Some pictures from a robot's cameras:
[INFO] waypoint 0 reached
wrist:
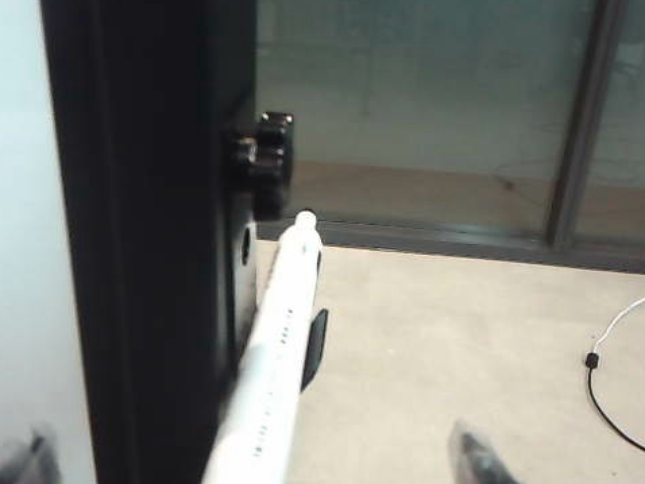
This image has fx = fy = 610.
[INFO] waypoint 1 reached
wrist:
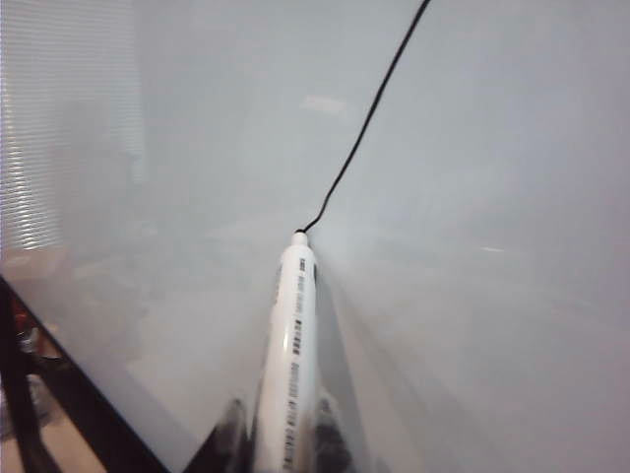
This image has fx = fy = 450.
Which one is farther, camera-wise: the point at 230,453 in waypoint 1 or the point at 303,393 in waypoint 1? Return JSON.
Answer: {"answer": "point at 303,393 in waypoint 1"}
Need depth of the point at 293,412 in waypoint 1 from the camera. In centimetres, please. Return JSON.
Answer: {"answer_cm": 9.8}
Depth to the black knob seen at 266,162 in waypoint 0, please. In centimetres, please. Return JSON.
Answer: {"answer_cm": 11.9}
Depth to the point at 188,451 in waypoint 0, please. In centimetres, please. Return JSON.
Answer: {"answer_cm": 14.3}
